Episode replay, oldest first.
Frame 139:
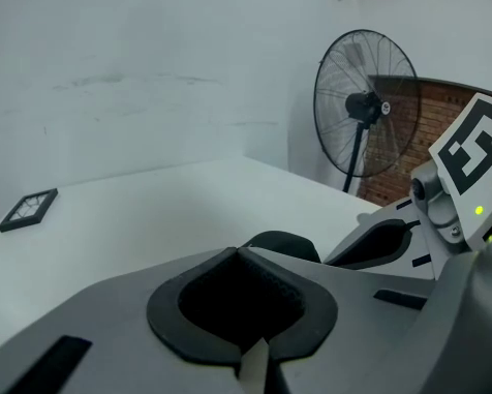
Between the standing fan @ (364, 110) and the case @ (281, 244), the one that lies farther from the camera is the standing fan.
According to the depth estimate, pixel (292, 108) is 0.701 metres from the camera.
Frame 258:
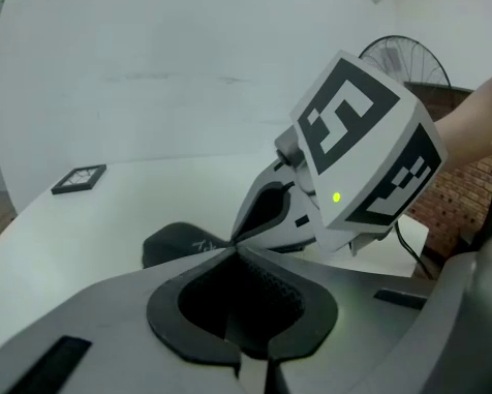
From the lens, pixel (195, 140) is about 0.493 metres away.
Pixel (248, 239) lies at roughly 0.164 metres from the camera.
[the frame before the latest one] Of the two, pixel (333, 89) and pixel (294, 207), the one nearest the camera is pixel (294, 207).
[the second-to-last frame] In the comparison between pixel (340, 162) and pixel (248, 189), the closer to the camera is pixel (248, 189).
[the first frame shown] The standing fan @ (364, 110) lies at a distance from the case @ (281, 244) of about 0.894 metres.
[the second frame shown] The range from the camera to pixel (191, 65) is 0.370 metres.
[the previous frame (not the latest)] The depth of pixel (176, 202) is 0.287 metres.
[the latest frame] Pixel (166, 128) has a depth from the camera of 0.432 metres.
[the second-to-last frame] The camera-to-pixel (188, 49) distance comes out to 0.327 metres.
